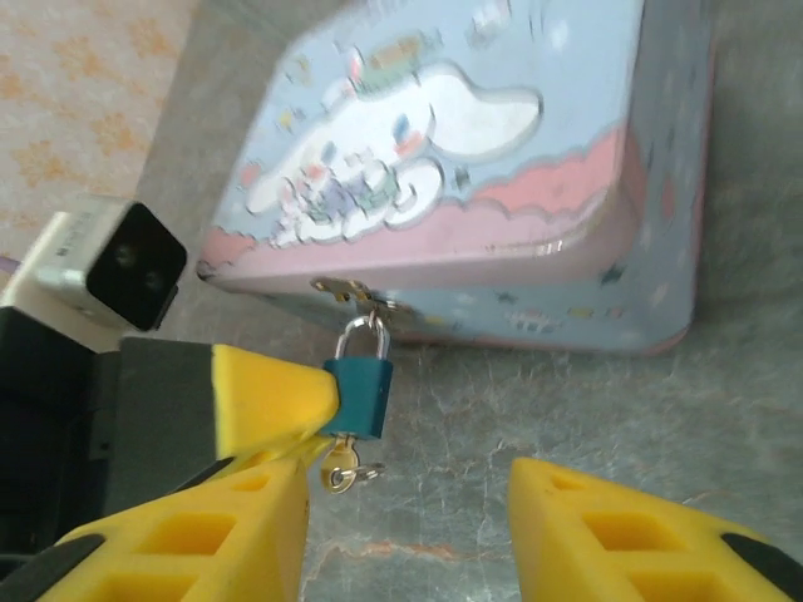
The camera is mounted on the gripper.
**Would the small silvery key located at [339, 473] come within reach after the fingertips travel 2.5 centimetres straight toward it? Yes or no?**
No

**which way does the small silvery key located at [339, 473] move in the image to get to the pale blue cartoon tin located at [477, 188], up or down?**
Up

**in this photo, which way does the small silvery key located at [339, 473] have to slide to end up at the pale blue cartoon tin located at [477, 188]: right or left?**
Right

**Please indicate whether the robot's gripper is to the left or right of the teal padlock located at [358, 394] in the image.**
Right

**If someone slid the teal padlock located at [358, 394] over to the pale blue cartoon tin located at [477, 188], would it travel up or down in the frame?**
Up

